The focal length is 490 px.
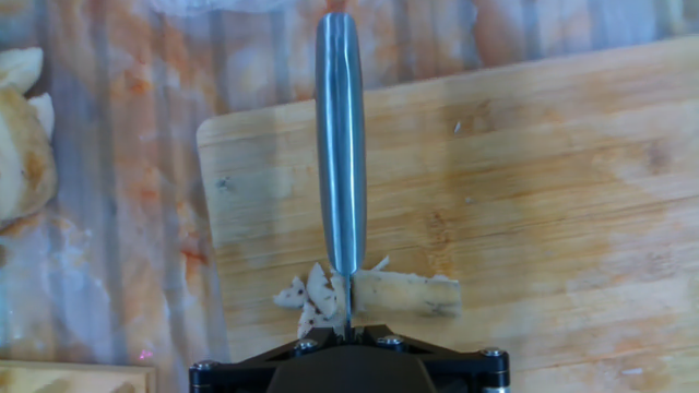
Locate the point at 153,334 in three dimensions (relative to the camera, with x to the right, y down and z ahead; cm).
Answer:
(-13.0, 8.5, 32.0)

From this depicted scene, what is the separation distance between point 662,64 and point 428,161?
14.5cm

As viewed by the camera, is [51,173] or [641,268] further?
[51,173]

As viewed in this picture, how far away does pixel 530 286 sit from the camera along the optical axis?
0.941 ft

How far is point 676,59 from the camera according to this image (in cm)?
28.5

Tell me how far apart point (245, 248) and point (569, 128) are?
204 mm

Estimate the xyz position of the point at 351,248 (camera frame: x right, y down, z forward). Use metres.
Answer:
(-0.001, 0.015, 0.169)

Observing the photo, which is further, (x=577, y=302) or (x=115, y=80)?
(x=115, y=80)

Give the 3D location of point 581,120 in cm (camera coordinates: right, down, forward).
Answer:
(13.2, -4.8, 28.7)

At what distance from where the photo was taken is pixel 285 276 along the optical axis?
11.72 inches

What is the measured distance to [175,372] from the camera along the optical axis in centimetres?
31.9

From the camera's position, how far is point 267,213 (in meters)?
0.299

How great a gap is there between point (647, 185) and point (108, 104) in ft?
1.104

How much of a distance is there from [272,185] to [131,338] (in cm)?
13.9

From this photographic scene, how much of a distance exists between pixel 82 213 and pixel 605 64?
33.8 centimetres

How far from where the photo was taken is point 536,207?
0.943 feet

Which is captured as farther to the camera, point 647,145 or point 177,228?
point 177,228

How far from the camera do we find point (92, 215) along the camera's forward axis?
12.80 inches

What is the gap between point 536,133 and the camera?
0.289m

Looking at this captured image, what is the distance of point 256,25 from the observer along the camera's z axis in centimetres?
32.0

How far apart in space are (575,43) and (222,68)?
222mm
